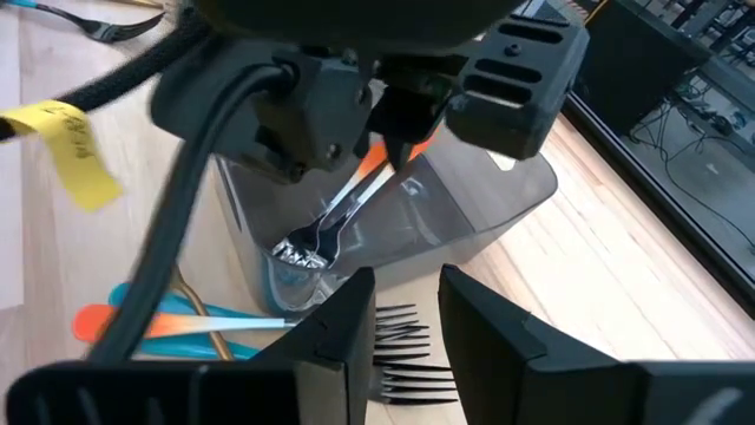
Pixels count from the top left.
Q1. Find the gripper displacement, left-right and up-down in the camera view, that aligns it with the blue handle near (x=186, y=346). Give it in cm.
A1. left 10.7, then down 7.7

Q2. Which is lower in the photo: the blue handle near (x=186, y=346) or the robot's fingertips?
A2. the blue handle near (x=186, y=346)

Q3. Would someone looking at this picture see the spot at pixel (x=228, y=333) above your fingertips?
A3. no

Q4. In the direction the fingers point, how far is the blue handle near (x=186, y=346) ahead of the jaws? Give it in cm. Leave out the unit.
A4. 6.5

